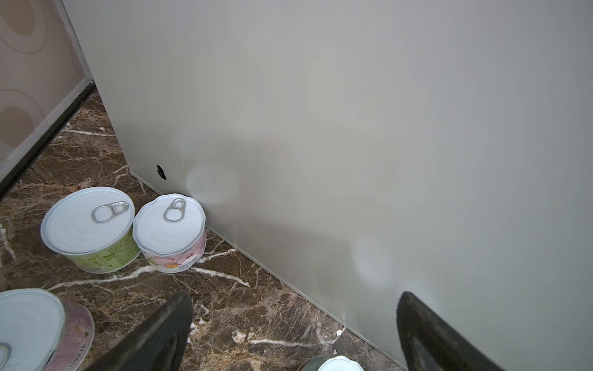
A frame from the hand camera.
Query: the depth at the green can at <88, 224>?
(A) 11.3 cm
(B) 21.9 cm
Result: B
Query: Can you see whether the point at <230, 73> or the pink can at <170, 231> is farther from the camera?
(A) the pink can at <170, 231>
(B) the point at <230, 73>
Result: A
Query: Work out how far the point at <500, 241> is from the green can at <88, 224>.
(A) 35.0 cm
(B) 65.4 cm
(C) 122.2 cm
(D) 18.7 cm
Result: A
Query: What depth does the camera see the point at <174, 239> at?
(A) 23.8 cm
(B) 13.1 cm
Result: A
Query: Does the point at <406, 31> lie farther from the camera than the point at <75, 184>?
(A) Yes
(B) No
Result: B
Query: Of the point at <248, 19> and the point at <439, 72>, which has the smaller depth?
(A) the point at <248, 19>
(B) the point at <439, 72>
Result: B
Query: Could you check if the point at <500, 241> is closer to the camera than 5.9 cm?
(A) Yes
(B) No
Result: B
